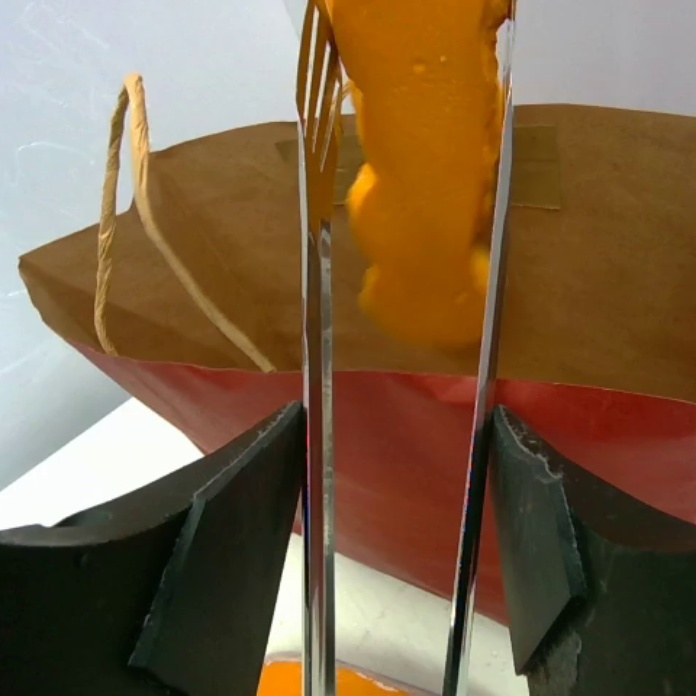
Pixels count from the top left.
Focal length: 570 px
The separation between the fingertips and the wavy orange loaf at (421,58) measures 8.9 centimetres.
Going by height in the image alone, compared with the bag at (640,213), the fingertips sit lower.
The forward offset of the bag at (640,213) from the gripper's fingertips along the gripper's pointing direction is 10.8 centimetres.
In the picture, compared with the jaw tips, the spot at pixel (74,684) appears lower.
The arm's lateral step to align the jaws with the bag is 9.5 centimetres right.
